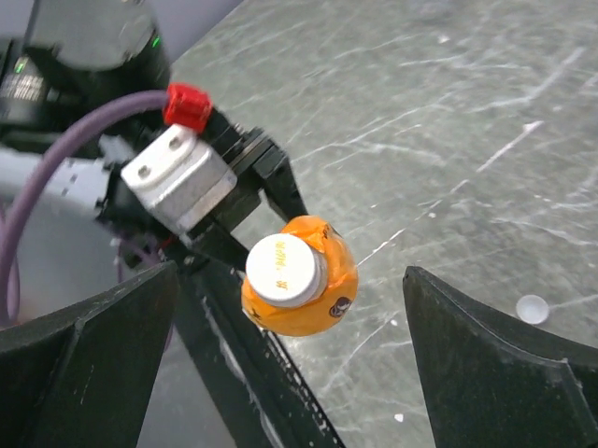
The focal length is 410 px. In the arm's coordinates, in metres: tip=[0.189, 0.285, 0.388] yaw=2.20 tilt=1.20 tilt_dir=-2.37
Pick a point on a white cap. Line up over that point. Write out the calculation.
White cap: pixel (284, 266)
Going straight down, the gripper lands at: (331, 292)
Offset right in the picture ≈ -0.011 m
Offset up in the picture ≈ 0.008 m
Picture right, in the arm's axes = (cos(yaw), sin(yaw)) = (cos(2.20), sin(2.20)) = (-0.589, 0.808)
Picture up, in the arm's axes = (-sin(yaw), cos(yaw)) = (-0.808, -0.589)
Move = offset right × picture right + offset up × picture up = -0.011 × (-0.589, 0.808) + 0.008 × (-0.808, -0.589) = (0.000, -0.014) m
Target = tip + move = (0.189, 0.285) + (0.000, -0.014) = (0.189, 0.271) m
Length of the move = √(0.000² + (-0.014)²) = 0.014 m
Lined up to begin with (within 0.02 m)? 0.014 < 0.02, so yes
